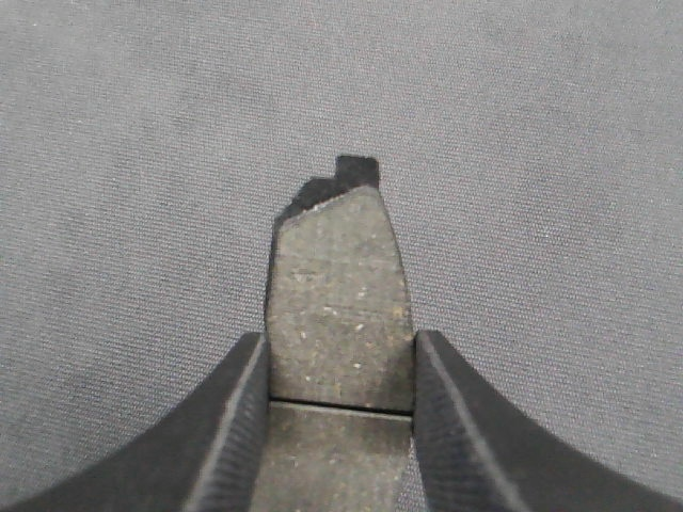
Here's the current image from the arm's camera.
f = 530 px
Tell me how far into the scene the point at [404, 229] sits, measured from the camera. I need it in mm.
Roughly 291 mm from the viewpoint.
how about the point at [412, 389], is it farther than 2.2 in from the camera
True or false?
true
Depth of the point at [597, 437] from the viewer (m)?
It's about 0.256 m away.
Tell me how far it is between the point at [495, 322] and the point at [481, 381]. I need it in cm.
Just about 19.1 cm.
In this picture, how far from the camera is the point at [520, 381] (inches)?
It's about 10.4 in away.
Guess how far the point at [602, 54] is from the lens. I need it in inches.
Somewhere near 12.5 in.
